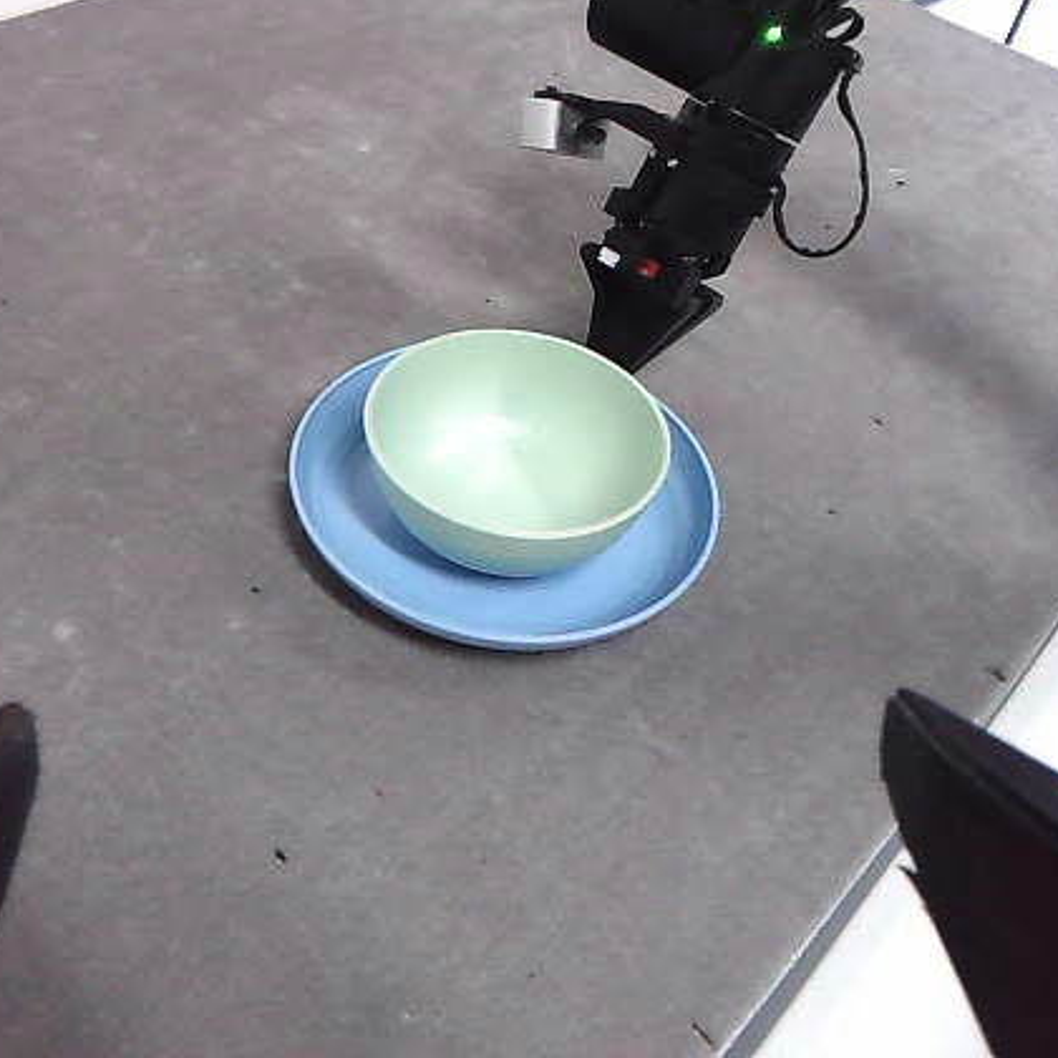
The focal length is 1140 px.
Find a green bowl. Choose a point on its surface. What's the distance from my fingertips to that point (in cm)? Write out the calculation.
Where the fingertips would meet: pixel (474, 729), depth ~ 12.3 cm
Green bowl: pixel (522, 452), depth ~ 56.3 cm
Ahead = object depth - fingertip depth = 56.3 - 12.3 = 44.0 cm
Right of the fingertips ~ 2.7 cm
Down from the fingertips ~ -3.1 cm
Distance = sqrt(ahead**2 + right**2 + down**2) = sqrt(44.0**2 + 2.7**2 + (-3.1)**2) = 44.2 cm
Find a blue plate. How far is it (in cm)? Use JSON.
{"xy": [578, 605], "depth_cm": 50.4}
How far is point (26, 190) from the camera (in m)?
0.696
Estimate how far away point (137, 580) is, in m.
0.499
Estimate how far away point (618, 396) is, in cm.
54.1
